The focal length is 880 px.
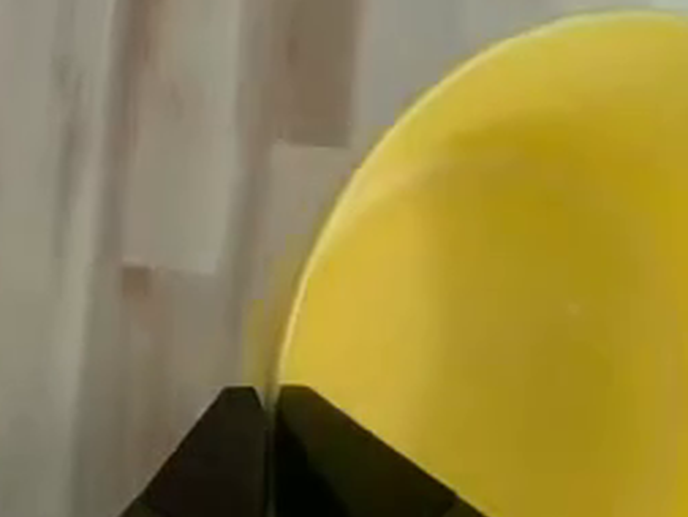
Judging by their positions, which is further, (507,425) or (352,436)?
(507,425)

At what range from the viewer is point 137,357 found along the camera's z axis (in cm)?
28.4

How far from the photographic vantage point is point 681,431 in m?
0.173

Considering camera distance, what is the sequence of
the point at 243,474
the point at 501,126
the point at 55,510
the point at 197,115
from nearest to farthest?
1. the point at 243,474
2. the point at 501,126
3. the point at 55,510
4. the point at 197,115

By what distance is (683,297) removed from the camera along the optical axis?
0.170m

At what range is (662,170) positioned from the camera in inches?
6.25

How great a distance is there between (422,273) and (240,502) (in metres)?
0.085

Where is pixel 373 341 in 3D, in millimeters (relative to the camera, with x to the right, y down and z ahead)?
(4, 14, 150)

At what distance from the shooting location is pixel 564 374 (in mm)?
166

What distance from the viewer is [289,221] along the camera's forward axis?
309 millimetres

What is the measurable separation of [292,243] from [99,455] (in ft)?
0.319

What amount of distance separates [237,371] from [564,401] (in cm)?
15.3

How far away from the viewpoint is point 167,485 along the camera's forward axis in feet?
0.247

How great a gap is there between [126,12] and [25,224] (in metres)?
0.078

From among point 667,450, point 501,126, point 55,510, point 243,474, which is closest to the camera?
point 243,474

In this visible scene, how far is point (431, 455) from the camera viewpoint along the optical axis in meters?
0.156

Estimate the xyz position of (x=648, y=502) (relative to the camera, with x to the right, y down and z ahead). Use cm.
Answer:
(5.4, 4.5, 17.1)

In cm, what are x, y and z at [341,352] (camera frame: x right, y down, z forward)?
(-0.1, 1.5, 14.7)

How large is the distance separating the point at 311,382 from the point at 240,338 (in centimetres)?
16.0

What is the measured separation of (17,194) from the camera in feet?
0.881

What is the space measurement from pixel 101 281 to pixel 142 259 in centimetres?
1.5

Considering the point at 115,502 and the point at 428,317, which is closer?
the point at 428,317
